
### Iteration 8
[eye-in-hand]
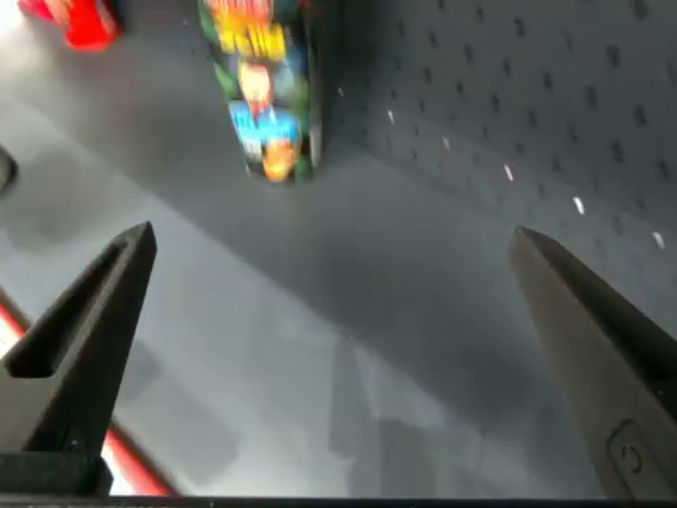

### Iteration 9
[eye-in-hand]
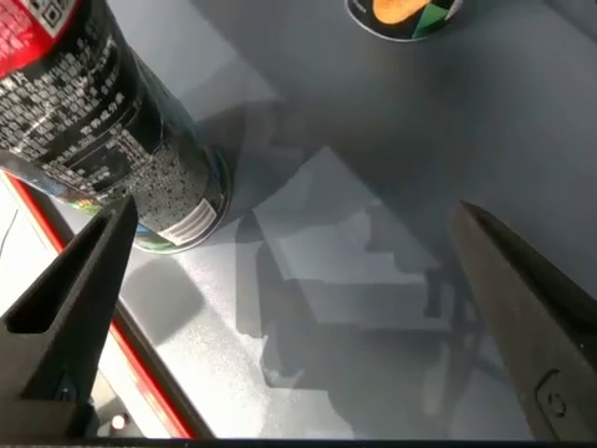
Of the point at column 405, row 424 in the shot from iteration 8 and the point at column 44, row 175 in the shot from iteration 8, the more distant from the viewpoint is the point at column 44, row 175 in the shot from iteration 8.
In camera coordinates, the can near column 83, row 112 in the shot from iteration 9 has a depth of 0.101 m.
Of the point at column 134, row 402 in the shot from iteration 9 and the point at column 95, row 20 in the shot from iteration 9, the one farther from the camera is the point at column 134, row 402 in the shot from iteration 9.
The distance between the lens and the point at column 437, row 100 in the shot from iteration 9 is 0.248 m.
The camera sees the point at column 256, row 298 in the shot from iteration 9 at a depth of 0.218 m.
